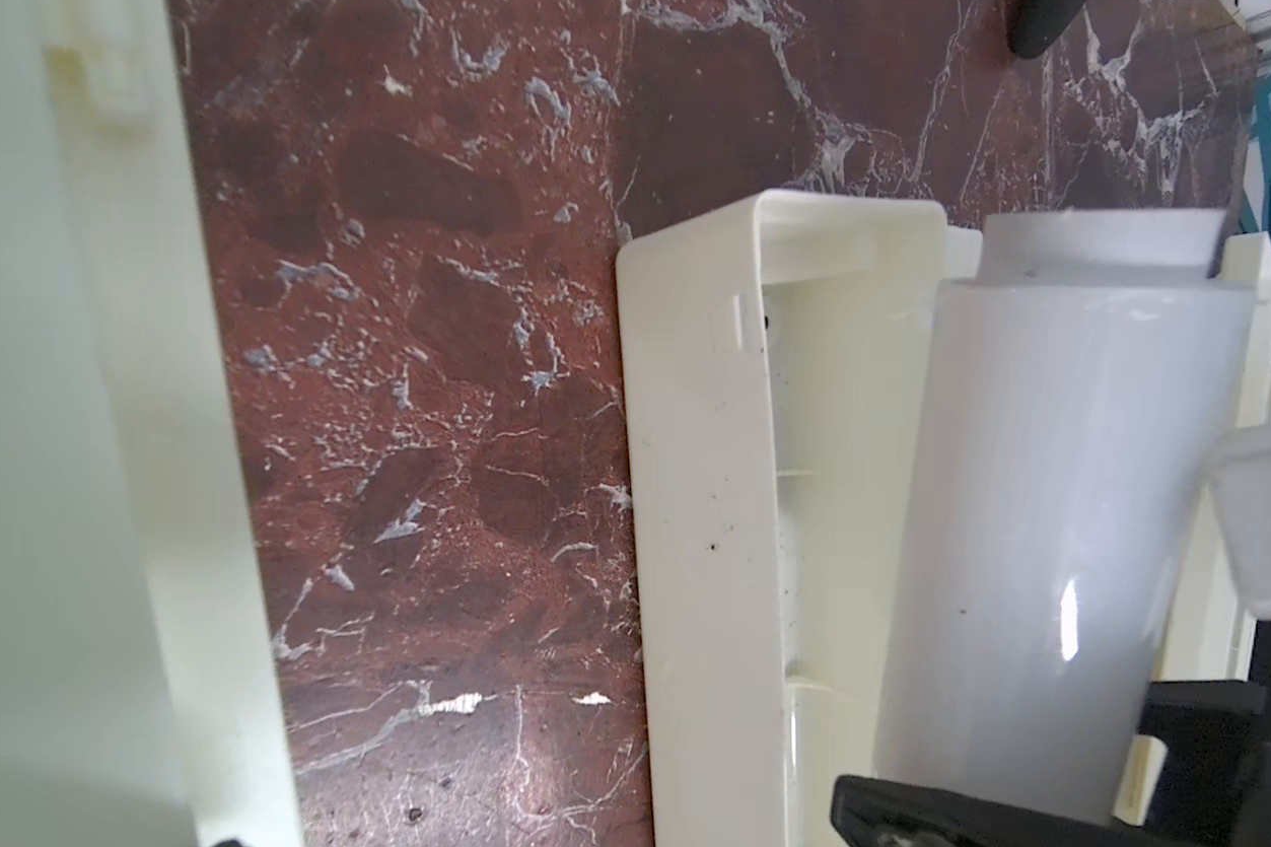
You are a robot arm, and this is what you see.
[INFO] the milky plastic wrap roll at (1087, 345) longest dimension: 12.1cm
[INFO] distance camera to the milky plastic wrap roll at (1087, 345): 13.2cm
